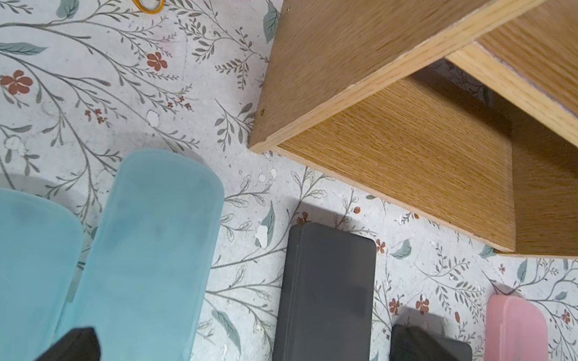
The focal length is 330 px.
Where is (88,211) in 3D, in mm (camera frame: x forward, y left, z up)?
(195, 127, -18)

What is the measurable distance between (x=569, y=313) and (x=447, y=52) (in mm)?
456

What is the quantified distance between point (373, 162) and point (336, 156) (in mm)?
38

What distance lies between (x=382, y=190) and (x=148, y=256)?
193 millimetres

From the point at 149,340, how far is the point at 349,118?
0.700ft

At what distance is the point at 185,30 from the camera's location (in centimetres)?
24.3

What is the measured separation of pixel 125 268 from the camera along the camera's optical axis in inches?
7.34

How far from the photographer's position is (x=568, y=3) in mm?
162

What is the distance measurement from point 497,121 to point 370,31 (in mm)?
311

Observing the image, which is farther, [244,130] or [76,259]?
[244,130]

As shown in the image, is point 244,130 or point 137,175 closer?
point 137,175

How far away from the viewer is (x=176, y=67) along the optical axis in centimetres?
23.5

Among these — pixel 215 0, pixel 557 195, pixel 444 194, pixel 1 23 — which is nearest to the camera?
pixel 1 23

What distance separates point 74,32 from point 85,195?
4.12 inches

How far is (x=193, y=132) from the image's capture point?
0.235 metres

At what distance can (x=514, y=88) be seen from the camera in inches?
5.30

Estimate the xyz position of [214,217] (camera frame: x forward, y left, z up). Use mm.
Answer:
(216, 51, -22)

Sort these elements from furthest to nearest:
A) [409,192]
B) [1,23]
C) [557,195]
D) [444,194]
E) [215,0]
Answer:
[557,195] → [444,194] → [409,192] → [215,0] → [1,23]

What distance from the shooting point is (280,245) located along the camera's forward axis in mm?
258

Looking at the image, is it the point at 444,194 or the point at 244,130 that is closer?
the point at 244,130

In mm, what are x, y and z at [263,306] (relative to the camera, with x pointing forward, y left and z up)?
(244, 21, -85)

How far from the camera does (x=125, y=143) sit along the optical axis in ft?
0.691

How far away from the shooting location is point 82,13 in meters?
0.207
